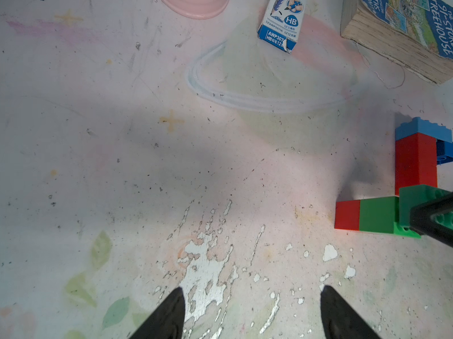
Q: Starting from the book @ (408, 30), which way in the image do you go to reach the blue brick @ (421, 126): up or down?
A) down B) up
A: A
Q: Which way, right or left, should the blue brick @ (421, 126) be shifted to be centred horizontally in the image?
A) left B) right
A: A
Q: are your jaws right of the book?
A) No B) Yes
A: A
